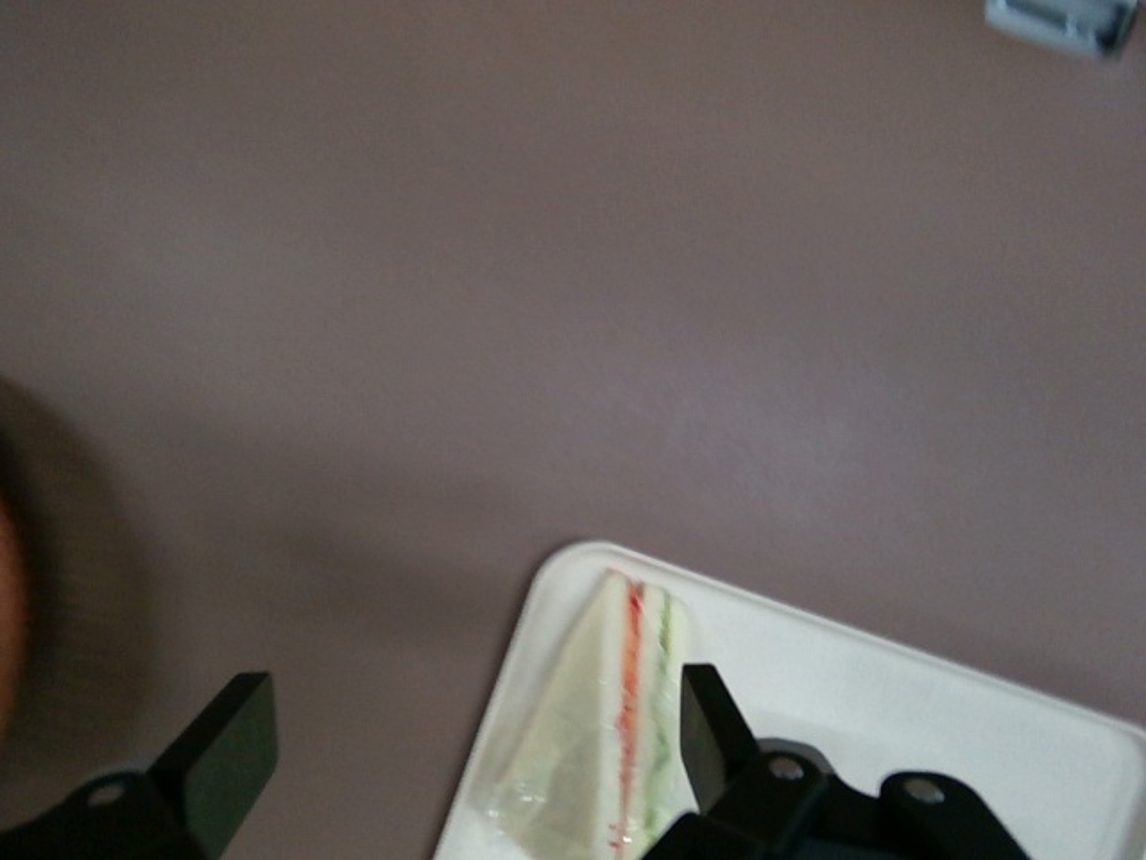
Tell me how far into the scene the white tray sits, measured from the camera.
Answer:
Roughly 386 mm.
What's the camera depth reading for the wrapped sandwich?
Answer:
Roughly 365 mm.
